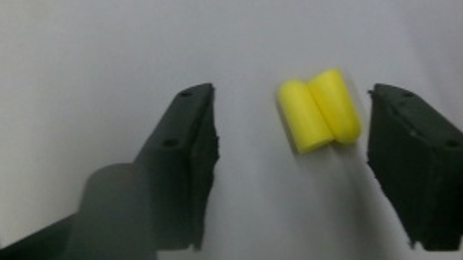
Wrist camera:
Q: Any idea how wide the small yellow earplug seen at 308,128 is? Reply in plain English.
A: The physical width of the small yellow earplug seen at 308,128 comes out to 11 mm.
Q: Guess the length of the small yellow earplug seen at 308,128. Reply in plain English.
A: Physically, the small yellow earplug seen at 308,128 is about 24 mm in length.
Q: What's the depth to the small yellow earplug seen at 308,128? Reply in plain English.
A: The camera is separated from the small yellow earplug seen at 308,128 by 121 mm.
